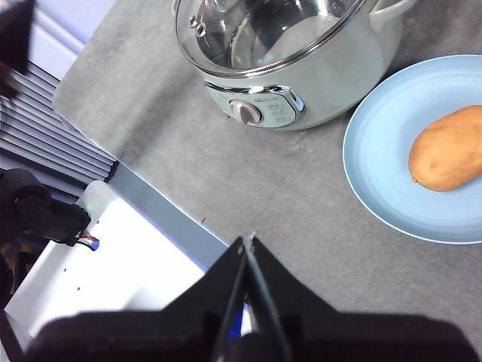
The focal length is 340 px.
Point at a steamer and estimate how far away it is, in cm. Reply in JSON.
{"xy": [301, 68], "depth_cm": 32.3}
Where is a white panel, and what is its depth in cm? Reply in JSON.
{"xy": [113, 264], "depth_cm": 52.3}
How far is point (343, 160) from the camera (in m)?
0.375
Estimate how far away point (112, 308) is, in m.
0.498
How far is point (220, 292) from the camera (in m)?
0.088
